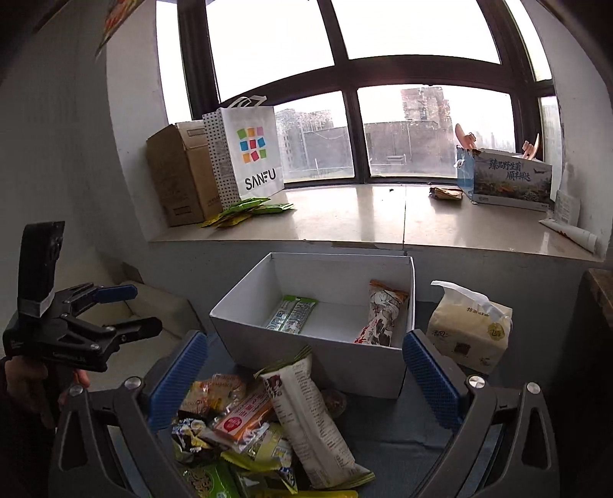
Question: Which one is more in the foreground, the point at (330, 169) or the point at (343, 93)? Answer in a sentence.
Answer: Looking at the point at (330, 169) and the point at (343, 93), the camera sits closer to the point at (343, 93).

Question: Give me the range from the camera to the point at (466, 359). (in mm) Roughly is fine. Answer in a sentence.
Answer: The depth of the point at (466, 359) is 277 millimetres.

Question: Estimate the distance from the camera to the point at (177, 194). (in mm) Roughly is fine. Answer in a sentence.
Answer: The camera's distance to the point at (177, 194) comes out to 786 millimetres.

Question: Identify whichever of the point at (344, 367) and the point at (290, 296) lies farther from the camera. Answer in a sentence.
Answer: Measured from the camera, the farther of the point at (344, 367) and the point at (290, 296) is the point at (290, 296).

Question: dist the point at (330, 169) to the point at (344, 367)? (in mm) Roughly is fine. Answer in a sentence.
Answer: The segment joining the point at (330, 169) and the point at (344, 367) has a length of 887 millimetres.

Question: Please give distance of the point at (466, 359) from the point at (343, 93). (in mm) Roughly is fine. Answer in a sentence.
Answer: The point at (466, 359) and the point at (343, 93) sit about 959 millimetres from each other.

